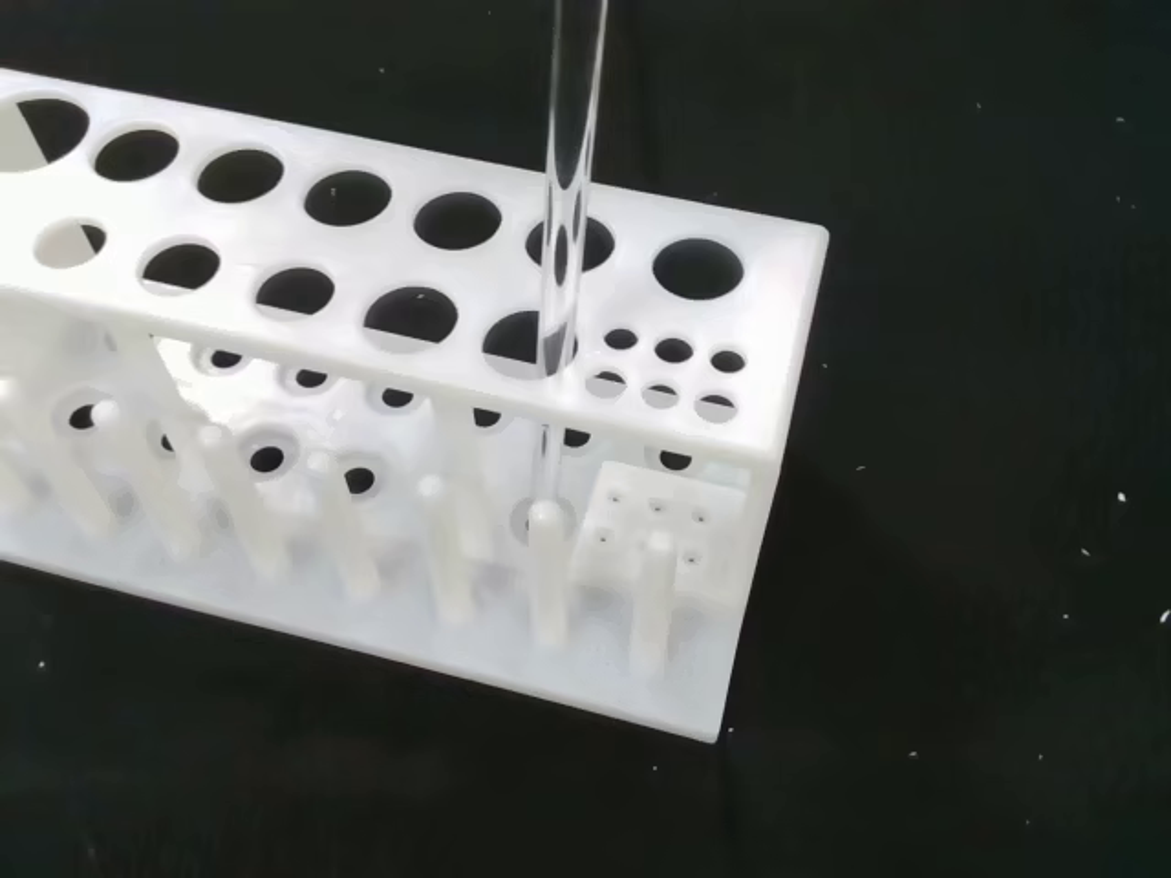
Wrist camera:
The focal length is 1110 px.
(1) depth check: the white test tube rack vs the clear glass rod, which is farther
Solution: the white test tube rack
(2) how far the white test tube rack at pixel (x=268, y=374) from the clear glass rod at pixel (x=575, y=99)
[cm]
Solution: 20.1 cm
